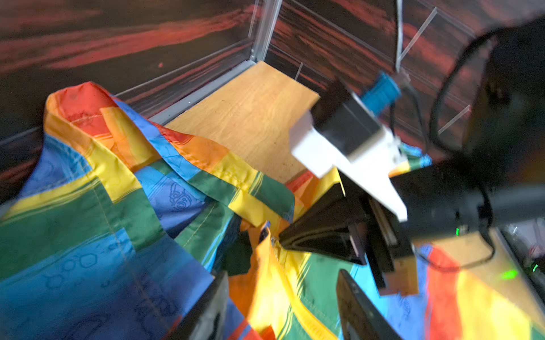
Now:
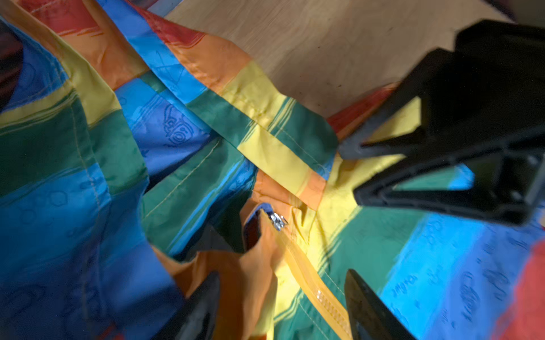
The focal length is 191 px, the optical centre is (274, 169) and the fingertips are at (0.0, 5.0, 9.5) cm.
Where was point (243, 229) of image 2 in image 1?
[253, 248]
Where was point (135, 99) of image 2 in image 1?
[147, 180]
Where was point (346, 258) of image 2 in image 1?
[315, 280]
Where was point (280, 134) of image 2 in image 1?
[256, 194]
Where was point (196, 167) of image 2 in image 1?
[203, 221]
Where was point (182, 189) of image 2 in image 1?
[197, 236]
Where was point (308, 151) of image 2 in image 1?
[276, 204]
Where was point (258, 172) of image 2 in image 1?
[244, 222]
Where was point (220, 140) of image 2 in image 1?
[216, 203]
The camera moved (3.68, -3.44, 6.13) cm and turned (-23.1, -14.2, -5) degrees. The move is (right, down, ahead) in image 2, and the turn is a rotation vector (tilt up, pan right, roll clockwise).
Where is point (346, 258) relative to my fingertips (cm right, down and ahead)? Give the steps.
Match in image 1: (315, 280)
Lens distortion: small
Corrected for the turn = (315, 280) rotated by (23.1, 14.2, 5) degrees = (353, 202)
Parallax in y = 202 − 258 = -56 px
Pixels from centre = 202 − 169 = 33 px
Depth = (focal length × move down − pixels from centre × move ahead) / parallax = (191 × (-3.44) − 33 × 6.13) / (-56) = (-657.04 − 202.29) / (-56) = -859.33 / (-56) = 15.3 cm
Right of the camera ≈ 5.7 cm
Down from the camera ≈ 6.7 cm
Offset = (right, down, depth) − fingertips = (5.7, 6.7, 15.3) − (0.0, 5.0, 9.5) = (5.7, 1.7, 5.8) cm
Would the fingertips close on that exact spot? no
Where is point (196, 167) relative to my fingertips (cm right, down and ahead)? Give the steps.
Match in image 1: (203, 221)
Lens distortion: small
Corrected for the turn = (203, 221) rotated by (23.1, 14.2, 5) degrees = (254, 138)
Parallax in x = 254 − 196 = 58 px
Pixels from centre = 254 − 274 = -20 px
Depth = (focal length × move right − pixels from centre × move ahead) / parallax = (191 × 3.68 − (-20) × 6.13) / 58 = (702.88 − (-122.6)) / 58 = 825.48 / 58 = 14.2 cm
Right of the camera = (x − centre x) × depth / focal length = (196 − 274) × 14.2 / 191 = -5.8 cm
Down from the camera = (y − centre y) × depth / focal length = (167 − 169) × 14.2 / 191 = -0.1 cm
Offset = (right, down, depth) − fingertips = (-5.8, -0.1, 14.2) − (0.0, 5.0, 9.5) = (-5.8, -5.1, 4.7) cm
Would the fingertips close on that exact spot? no
